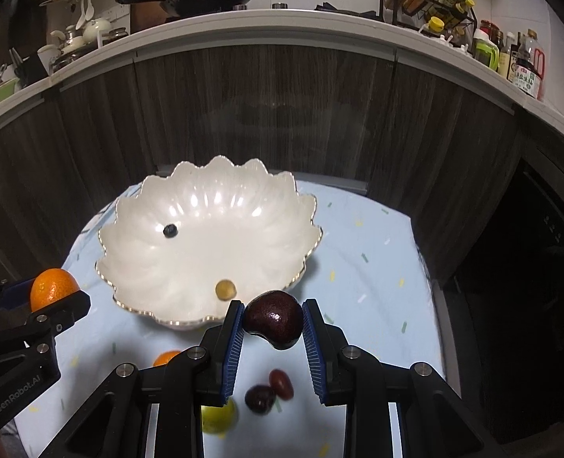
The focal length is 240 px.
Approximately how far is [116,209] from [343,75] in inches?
18.63

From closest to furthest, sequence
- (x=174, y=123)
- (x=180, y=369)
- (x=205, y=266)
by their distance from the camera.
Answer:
(x=180, y=369), (x=205, y=266), (x=174, y=123)

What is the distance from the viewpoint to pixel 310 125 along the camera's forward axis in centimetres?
50.0

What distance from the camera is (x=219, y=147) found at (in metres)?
0.563

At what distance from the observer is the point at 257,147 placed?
55.3cm

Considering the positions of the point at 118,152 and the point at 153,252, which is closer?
the point at 153,252

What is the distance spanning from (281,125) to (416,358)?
19.64 inches

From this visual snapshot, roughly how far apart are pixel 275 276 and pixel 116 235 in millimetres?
220

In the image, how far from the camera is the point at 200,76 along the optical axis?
44.1 cm

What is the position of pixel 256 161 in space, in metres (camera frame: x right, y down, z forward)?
(-0.038, -0.106, 0.370)

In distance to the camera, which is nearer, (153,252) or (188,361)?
(188,361)

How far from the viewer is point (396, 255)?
32.4 cm

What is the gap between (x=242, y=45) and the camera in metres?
0.390

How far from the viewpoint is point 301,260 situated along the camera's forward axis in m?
0.256

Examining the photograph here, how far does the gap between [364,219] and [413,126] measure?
278 mm

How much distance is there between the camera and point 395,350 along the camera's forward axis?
0.223m

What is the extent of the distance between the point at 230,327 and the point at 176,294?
210 millimetres

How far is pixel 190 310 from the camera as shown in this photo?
24.8 centimetres

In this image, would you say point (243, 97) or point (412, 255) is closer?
point (412, 255)

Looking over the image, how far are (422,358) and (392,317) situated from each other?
0.210 ft

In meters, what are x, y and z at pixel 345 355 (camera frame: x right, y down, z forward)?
(0.021, 0.041, 0.070)

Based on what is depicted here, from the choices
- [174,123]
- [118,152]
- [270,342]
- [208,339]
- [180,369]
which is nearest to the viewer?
[180,369]

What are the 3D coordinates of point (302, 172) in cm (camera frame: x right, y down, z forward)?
(5.1, -13.8, 58.5)
